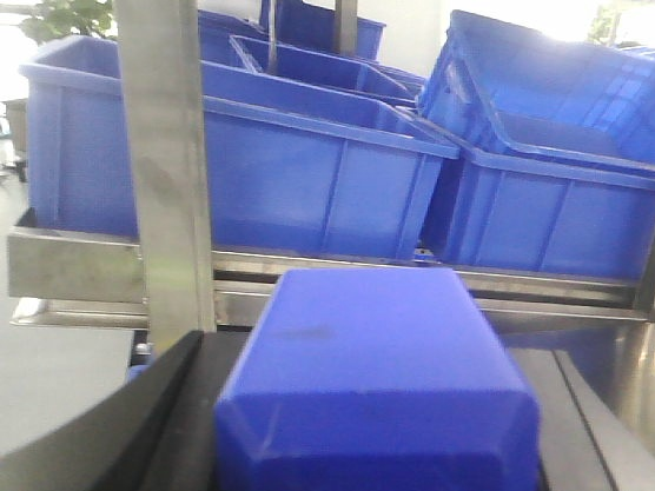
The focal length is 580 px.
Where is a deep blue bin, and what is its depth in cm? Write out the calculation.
Location: (378, 412)
Endpoints: (216, 416), (537, 416)
Size in the image = 537 - 216 = 321 px
Physical size ~ 4.1 cm
Distance = focal length * physical size / size in the image = 580 * 4.1 / 321 = 7.4 cm
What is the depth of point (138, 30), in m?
0.471
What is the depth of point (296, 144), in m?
0.649
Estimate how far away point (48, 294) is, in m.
0.589
